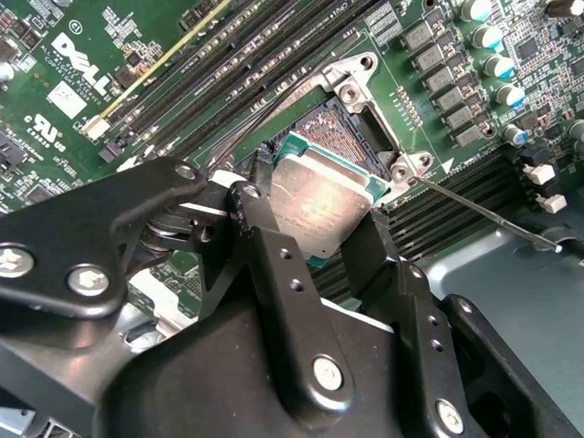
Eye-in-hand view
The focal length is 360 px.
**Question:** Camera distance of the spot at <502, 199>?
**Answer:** About 7.4 inches

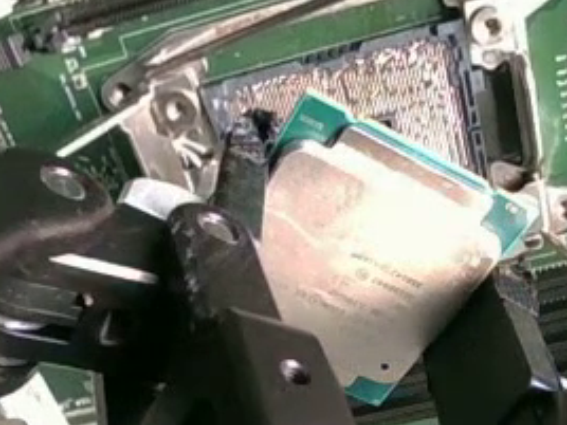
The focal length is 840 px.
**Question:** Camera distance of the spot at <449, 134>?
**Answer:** About 7.6 inches

